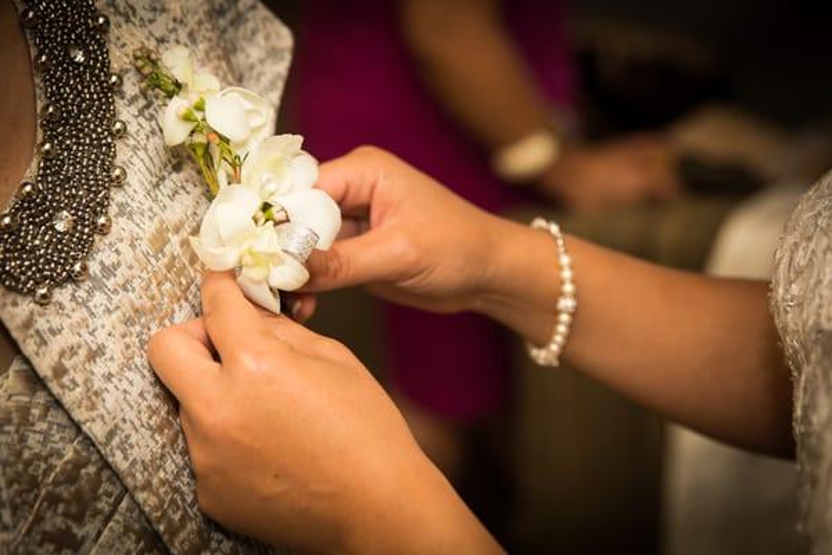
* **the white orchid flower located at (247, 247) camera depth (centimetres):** 50
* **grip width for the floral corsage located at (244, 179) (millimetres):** 61
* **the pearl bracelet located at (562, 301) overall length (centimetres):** 8
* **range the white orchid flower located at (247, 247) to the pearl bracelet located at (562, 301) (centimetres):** 21
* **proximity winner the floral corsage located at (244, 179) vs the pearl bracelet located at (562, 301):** floral corsage
